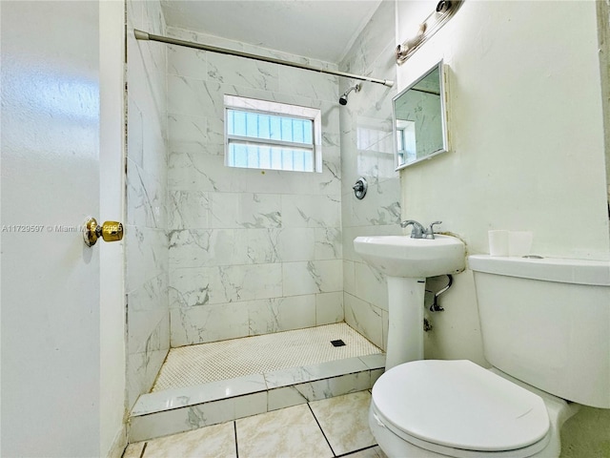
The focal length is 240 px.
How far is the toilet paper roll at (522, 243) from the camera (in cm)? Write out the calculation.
Opposite edges: (520, 231), (520, 256)
True span ≈ 8.7 cm
Span in pixels = 256 - 231 = 25 px
Depth = focal length × true span / span in pixels = 240 × 8.7 / 25 = 83.5 cm
